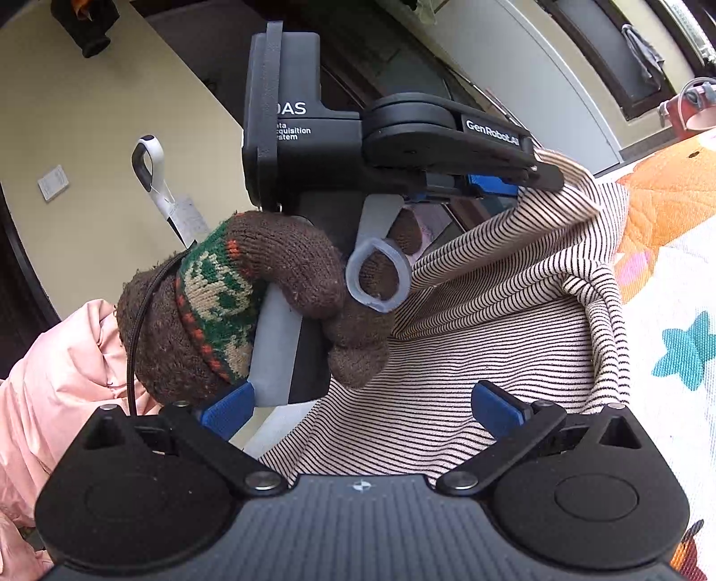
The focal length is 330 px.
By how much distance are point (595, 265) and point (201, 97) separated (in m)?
1.203

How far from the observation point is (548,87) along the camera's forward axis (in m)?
1.531

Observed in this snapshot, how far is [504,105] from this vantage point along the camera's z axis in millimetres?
1786

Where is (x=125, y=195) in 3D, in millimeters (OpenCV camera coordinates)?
(-656, -300, 716)

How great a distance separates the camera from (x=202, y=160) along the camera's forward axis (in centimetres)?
85.6

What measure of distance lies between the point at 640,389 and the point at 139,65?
1.467 metres

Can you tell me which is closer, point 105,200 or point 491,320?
point 491,320

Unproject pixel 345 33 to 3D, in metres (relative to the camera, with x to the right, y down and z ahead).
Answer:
(-0.125, -1.931, 1.802)

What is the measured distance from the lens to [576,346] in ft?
0.532

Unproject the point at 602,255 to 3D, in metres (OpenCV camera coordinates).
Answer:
(0.164, -0.033, 0.184)

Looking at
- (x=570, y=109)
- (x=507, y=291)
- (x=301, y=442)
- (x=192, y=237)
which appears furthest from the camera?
(x=570, y=109)

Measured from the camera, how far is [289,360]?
158 millimetres

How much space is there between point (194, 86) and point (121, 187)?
474 mm

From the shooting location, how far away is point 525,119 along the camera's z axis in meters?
1.770

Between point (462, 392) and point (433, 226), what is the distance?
2.173 meters

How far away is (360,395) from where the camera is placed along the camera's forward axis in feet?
1.021

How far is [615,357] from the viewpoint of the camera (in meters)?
0.125

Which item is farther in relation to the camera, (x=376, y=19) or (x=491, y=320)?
(x=376, y=19)

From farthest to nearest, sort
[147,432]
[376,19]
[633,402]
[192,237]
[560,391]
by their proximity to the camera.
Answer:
1. [376,19]
2. [192,237]
3. [560,391]
4. [633,402]
5. [147,432]

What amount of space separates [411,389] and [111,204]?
2.981 feet

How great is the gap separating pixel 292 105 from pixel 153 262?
788 millimetres

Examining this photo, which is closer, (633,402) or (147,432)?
(147,432)

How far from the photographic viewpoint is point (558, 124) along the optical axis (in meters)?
1.649
